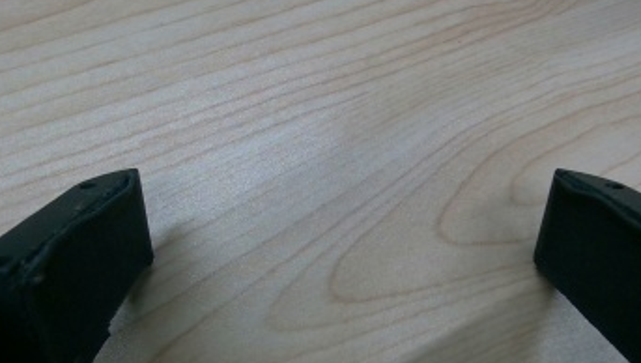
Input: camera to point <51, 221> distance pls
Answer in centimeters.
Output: 6.5 cm
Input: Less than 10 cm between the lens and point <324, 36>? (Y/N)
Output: N
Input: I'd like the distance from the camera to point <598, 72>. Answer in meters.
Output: 0.140 m
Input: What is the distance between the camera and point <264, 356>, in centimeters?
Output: 10.1 cm
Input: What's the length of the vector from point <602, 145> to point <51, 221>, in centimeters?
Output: 14.9 cm
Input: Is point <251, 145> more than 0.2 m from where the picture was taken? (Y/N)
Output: N
